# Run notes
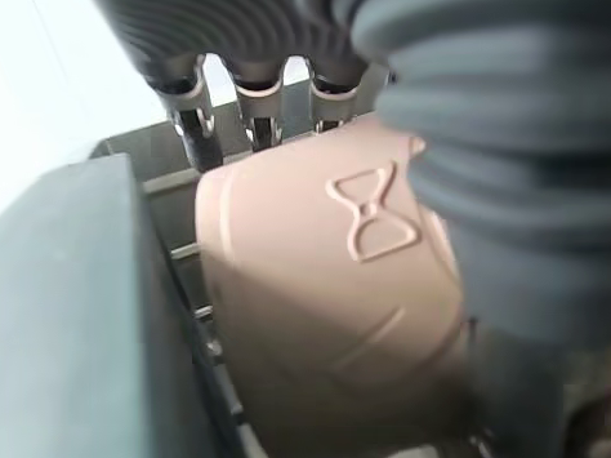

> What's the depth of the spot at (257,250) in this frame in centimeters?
8.4 cm
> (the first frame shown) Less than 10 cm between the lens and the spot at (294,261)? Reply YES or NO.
YES
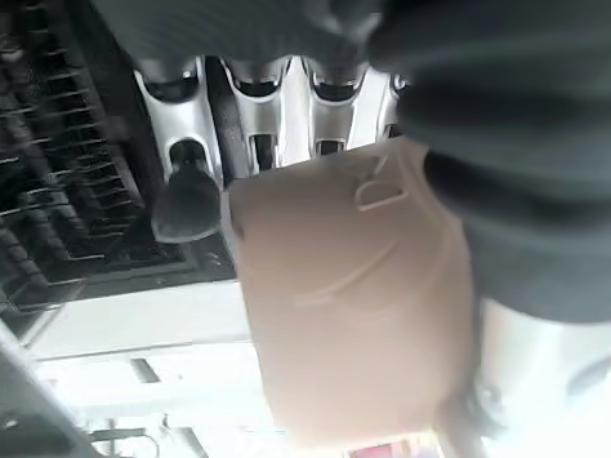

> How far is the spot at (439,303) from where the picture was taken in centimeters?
8.7 cm
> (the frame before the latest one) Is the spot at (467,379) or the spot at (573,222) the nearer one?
The spot at (573,222)
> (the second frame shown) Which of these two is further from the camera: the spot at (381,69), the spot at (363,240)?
The spot at (363,240)
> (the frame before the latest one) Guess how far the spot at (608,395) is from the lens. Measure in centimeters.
6.6 cm
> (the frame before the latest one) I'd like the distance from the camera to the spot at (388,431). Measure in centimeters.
7.9 cm
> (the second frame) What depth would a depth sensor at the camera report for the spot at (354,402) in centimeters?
9.0 cm
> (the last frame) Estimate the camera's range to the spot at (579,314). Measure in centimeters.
6.3 cm
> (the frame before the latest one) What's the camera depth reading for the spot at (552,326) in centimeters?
5.8 cm
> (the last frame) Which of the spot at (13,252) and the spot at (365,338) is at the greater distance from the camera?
The spot at (13,252)
